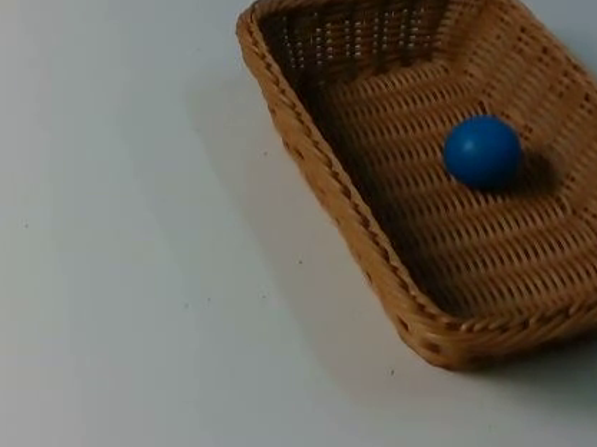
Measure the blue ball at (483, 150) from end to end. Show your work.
Actual span ≈ 4.5 cm
Edges: (483, 116), (483, 189)
Span in the image = 189 - 116 = 73 px
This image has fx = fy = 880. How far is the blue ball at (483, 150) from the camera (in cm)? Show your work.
Distance = focal length · actual span / span in the image = 880 · 4.5 / 73 = 54.2 cm
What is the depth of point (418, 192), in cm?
55.7
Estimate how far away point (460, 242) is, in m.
0.530
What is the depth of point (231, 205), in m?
0.561
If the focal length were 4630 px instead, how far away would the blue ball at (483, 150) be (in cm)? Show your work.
Distance = focal length · actual span / span in the image = 4630 · 4.5 / 73 = 285.4 cm
